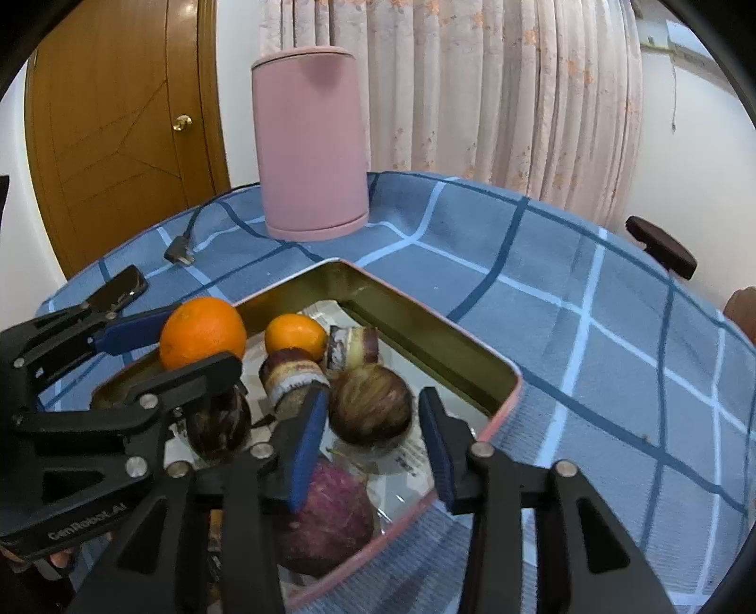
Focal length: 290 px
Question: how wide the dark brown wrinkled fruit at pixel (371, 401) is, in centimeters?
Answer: around 3.3 centimeters

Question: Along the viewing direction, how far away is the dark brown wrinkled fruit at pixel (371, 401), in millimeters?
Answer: around 109 millimeters

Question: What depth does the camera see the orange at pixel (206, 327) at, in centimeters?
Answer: around 11.2 centimeters

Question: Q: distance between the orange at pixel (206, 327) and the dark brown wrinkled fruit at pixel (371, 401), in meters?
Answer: around 0.078 meters

